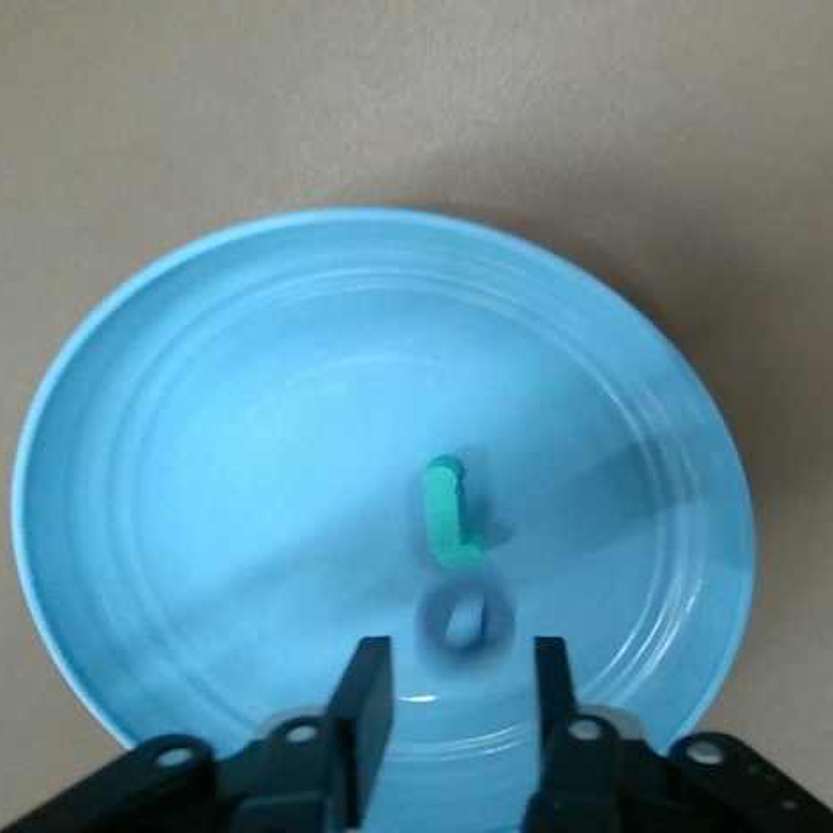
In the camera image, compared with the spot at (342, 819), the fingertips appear higher.
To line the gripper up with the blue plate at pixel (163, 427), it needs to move 8.3 cm left.
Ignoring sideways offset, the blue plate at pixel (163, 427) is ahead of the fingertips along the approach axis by 2.8 cm.
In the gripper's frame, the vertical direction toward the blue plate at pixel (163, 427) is up.
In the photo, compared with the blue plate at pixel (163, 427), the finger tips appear lower.
